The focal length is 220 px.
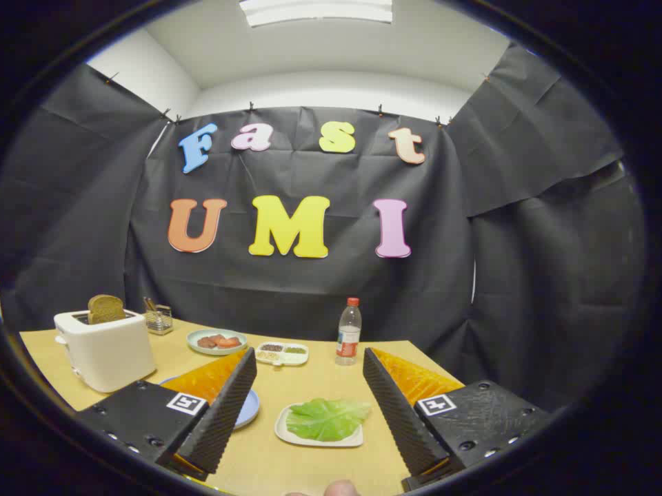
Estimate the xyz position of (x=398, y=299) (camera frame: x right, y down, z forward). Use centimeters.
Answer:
(31.2, 26.7, 95.9)

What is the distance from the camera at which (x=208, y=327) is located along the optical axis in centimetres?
78.2

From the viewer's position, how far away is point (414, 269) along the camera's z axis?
0.962m

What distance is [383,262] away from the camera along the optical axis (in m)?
0.969

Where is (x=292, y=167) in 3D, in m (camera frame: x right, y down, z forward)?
(-0.187, -0.455, 1.018)

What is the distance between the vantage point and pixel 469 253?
910mm

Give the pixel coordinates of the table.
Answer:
(313, 468)

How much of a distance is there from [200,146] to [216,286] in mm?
919

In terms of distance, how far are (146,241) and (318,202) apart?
0.940 meters

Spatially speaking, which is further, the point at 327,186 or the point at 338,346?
the point at 327,186

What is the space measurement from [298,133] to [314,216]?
0.553 metres

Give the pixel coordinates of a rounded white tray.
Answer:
[284, 432]

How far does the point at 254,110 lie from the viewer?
103.6 cm

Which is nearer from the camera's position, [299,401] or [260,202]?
[299,401]

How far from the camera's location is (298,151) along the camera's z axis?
40.46 inches

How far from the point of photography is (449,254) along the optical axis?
36.53 inches

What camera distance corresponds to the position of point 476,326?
0.788 metres

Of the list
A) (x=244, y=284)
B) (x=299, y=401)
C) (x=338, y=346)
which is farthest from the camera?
(x=244, y=284)

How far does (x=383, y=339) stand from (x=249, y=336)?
0.600 m
